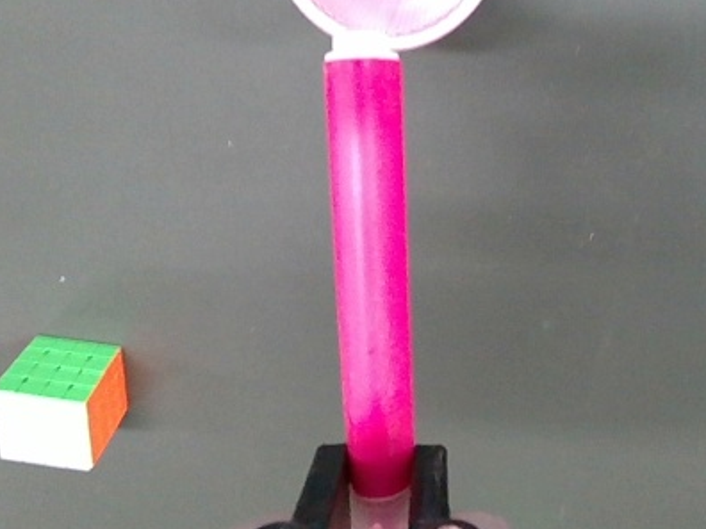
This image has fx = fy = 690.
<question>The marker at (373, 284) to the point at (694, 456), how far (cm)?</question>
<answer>46.2 cm</answer>
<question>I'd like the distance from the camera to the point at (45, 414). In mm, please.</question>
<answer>460 mm</answer>
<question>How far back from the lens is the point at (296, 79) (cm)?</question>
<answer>38.9 cm</answer>
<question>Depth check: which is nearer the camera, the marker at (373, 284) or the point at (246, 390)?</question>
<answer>The marker at (373, 284)</answer>
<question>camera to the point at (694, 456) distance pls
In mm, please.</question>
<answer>495 mm</answer>
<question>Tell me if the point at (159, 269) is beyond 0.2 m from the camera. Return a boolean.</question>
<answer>True</answer>
